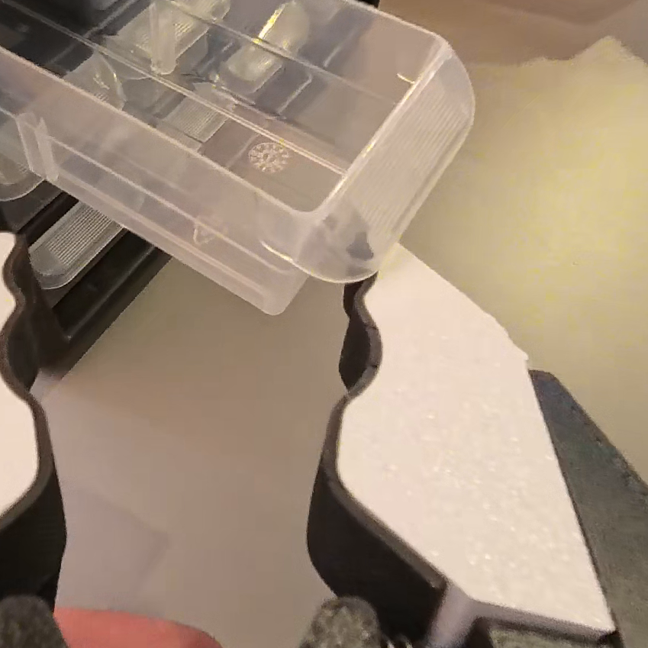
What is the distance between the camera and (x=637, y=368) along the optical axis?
0.262 meters

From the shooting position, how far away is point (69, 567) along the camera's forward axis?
0.196 m

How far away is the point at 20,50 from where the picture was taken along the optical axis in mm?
148

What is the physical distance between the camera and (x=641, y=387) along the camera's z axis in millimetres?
258

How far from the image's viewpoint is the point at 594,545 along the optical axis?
7.5 centimetres

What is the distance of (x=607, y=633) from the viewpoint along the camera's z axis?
68mm

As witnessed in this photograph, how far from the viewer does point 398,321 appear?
103 millimetres

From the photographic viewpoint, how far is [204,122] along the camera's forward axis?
143mm

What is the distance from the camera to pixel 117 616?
0.192 meters
